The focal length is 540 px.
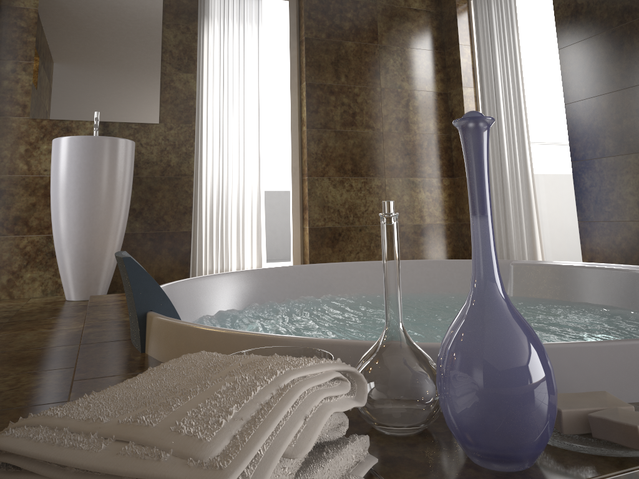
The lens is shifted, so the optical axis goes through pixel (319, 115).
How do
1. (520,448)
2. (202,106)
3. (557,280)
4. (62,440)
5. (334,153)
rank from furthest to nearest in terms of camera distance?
(334,153)
(202,106)
(557,280)
(520,448)
(62,440)

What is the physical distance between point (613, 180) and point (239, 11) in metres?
2.66

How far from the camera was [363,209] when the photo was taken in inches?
159

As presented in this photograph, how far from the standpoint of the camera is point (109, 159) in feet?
10.0

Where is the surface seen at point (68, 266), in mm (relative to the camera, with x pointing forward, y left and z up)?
(2954, 1372, -828)

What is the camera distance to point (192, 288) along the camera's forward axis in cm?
190

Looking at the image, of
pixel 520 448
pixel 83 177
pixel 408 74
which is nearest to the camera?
pixel 520 448

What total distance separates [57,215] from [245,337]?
243 cm

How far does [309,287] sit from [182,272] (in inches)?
57.5

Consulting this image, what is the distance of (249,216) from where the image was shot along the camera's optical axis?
3.67 metres

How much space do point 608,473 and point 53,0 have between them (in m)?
3.74

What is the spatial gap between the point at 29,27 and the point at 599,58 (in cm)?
349

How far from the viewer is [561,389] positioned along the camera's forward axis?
31.4 inches

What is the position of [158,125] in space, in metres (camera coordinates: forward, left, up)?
(3.61, 1.07, -0.06)

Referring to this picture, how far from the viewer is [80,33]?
353 cm

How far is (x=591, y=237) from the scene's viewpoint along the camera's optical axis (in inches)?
123

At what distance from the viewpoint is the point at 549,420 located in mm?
587

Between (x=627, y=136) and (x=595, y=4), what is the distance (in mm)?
811

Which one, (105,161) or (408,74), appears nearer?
(105,161)

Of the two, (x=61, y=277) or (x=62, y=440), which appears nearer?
(x=62, y=440)

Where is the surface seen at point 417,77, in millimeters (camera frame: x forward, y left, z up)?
(4436, -808, 312)

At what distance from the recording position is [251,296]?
6.98 feet

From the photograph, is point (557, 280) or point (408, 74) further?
point (408, 74)
